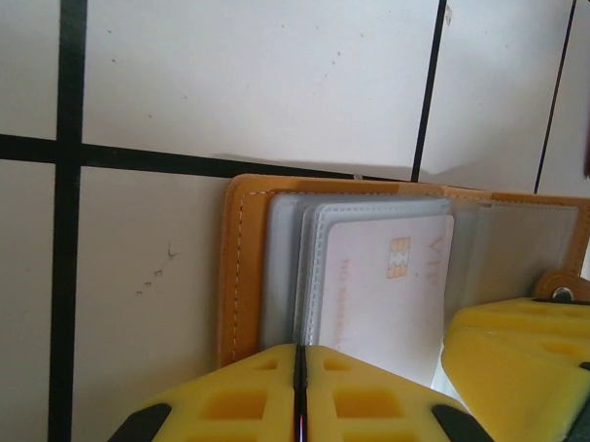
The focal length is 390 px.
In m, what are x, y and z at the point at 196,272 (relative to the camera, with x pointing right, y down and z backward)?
(-0.022, 0.012, -0.086)

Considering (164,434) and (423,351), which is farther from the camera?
(423,351)

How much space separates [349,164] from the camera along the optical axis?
108 millimetres

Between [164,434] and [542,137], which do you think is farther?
[542,137]

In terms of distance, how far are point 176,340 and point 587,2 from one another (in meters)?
0.234

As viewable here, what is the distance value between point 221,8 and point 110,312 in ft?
0.214

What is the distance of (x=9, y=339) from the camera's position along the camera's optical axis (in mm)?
66

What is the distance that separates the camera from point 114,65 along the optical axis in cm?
6.8

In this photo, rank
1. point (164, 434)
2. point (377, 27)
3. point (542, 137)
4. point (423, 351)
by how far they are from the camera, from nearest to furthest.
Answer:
point (164, 434)
point (377, 27)
point (423, 351)
point (542, 137)

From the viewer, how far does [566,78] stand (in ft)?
0.608

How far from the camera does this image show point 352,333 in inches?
4.02

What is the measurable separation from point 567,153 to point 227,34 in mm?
202

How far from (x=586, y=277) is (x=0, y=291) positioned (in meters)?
0.321

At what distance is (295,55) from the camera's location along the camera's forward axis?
91 mm

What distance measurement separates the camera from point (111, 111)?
0.070 meters

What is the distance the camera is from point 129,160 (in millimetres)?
73

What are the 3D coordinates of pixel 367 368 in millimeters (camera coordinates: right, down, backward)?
(15, 30, -76)

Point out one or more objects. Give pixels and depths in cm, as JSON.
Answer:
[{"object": "card holder", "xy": [242, 269], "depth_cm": 8.5}]
